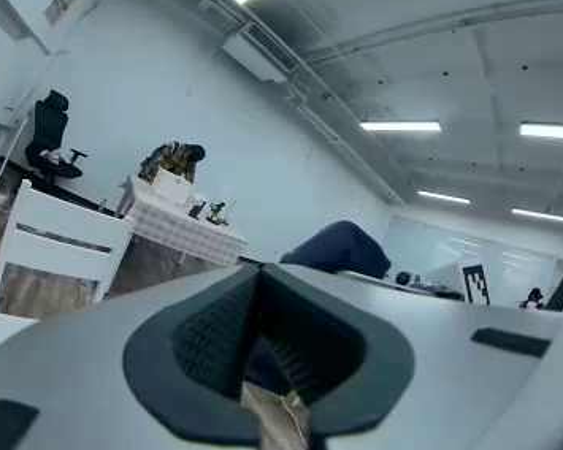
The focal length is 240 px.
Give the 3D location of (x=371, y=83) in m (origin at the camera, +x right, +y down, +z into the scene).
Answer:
(1.548, -2.224, 3.343)

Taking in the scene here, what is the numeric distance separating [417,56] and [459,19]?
991 mm

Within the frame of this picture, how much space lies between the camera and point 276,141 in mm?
3889

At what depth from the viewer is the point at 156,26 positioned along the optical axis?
2.15 meters

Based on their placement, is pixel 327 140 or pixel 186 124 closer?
pixel 186 124

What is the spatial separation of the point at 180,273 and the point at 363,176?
15.618 feet

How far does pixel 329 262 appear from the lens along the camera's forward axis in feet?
0.69

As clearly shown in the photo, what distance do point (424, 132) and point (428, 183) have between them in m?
2.40

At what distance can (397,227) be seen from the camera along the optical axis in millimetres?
6690

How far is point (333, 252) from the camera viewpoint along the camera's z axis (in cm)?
21.1

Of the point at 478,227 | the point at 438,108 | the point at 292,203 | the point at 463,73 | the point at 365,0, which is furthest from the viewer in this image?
the point at 478,227

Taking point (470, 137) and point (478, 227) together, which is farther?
point (478, 227)

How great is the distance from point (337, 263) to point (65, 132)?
330.6 cm

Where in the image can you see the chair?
[57,238]

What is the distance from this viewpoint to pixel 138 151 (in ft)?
8.68

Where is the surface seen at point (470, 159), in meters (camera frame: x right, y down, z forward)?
(4.042, -1.134, 4.329)

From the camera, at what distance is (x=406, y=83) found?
300.5 centimetres

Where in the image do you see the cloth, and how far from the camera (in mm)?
[335,246], 212 mm

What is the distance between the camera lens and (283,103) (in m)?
3.74
